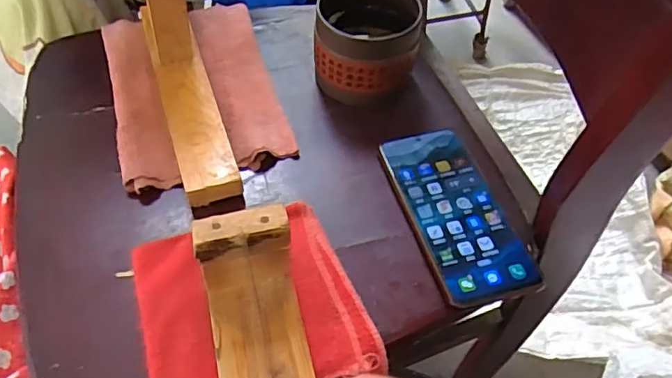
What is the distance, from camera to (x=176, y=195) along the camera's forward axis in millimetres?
449

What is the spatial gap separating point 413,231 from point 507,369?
18.80 inches

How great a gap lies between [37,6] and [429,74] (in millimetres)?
428

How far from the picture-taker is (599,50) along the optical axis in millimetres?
363

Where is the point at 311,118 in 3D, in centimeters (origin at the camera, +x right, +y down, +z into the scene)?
(-2.3, -6.6, 51.8)

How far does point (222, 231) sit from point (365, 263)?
0.13 meters

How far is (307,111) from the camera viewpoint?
52.3 cm

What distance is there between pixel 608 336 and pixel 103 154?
2.298ft

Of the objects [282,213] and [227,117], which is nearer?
[282,213]

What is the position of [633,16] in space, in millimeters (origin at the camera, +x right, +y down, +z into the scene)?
(176, -102, 332)

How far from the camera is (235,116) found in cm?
49.3

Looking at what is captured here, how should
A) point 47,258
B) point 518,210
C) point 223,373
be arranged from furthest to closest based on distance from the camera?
point 518,210
point 47,258
point 223,373

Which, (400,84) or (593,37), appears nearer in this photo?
(593,37)

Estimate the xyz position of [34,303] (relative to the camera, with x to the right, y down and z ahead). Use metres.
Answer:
(-0.221, 0.084, 0.384)

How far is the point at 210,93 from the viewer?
495 mm

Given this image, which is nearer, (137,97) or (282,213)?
(282,213)

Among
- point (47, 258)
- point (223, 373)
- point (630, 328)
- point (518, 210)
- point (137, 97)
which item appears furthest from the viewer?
point (630, 328)

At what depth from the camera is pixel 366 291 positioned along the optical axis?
1.302 ft

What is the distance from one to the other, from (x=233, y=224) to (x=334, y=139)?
193 millimetres

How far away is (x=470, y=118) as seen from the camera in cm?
53.0

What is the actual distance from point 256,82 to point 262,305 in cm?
24.7

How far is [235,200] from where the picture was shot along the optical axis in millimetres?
451

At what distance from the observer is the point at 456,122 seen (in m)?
0.51
